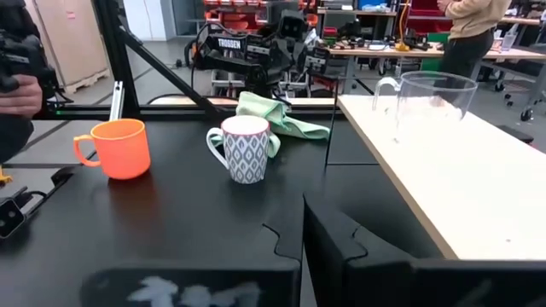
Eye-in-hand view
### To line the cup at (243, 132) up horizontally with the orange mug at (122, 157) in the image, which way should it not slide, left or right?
Right.

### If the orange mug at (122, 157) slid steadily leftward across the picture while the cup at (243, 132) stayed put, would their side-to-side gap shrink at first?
No.

